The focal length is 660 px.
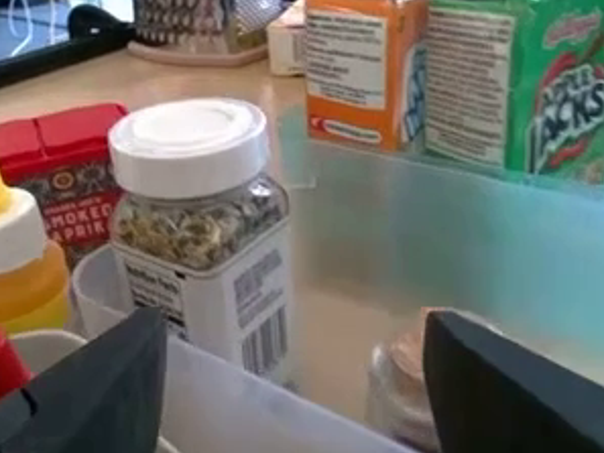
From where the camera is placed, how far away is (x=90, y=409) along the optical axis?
0.224 feet

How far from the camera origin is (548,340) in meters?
0.25

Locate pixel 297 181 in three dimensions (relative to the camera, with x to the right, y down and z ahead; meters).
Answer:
(-0.003, -0.019, 0.284)

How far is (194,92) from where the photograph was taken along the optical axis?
0.54m

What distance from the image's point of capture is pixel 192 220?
0.18 m

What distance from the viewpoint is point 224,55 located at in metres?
0.60

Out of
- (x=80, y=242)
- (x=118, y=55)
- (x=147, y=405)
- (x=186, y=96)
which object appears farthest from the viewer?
(x=118, y=55)

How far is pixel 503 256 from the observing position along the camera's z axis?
0.813ft

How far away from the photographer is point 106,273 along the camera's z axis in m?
0.20

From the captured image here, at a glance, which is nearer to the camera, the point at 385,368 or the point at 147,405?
the point at 147,405

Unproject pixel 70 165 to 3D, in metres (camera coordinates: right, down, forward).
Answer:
(-0.091, -0.024, 0.249)

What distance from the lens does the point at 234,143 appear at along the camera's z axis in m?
0.17

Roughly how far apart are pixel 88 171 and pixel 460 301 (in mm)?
156

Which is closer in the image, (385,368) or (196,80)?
(385,368)

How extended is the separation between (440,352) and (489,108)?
0.16 m

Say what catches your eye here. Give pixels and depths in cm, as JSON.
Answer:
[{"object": "white-capped jar", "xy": [194, 218], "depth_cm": 17.7}]

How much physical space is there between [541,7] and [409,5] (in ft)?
0.14

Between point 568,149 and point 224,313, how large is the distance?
16.2 cm
